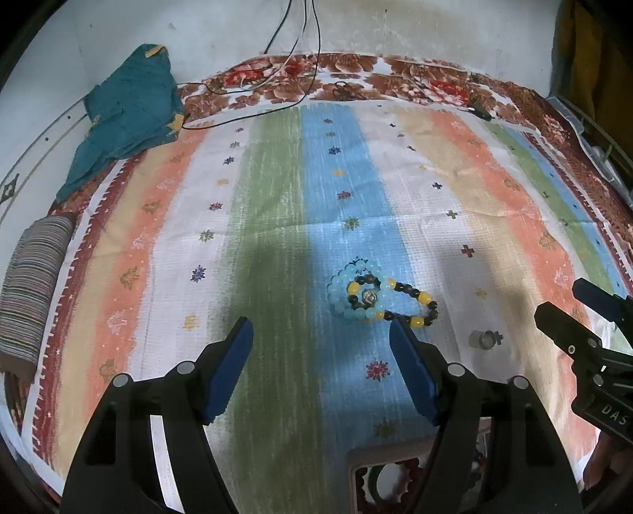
Prompt: What distance is the spot at pixel (x=464, y=92) from the camera at? Roughly is fine.
Response: 560 mm

Prompt: What distance is the spot at pixel (x=466, y=84) from the camera at? Roughly is fine.
Response: 578 mm

Prompt: What distance is the spot at pixel (x=217, y=115) from the camera at? Roughly is fine.
Response: 524 mm

Prompt: What distance is the spot at pixel (x=289, y=397) from the camera at? Roughly is fine.
Response: 191 mm

Prompt: What distance is the spot at pixel (x=370, y=115) from the camera at? Roughly is fine.
Response: 474 mm

Prompt: What distance is the spot at pixel (x=366, y=201) from the camera at? Roughly is fine.
Response: 321 mm

Prompt: Any idea how far the spot at pixel (x=466, y=84) is from the spot at pixel (x=450, y=167)? Roughly is fine.
Response: 590 mm

Prompt: Estimate the distance that separates the spot at pixel (x=289, y=397) and the spot at pixel (x=464, y=92). Roughly is fine.
Response: 931 mm

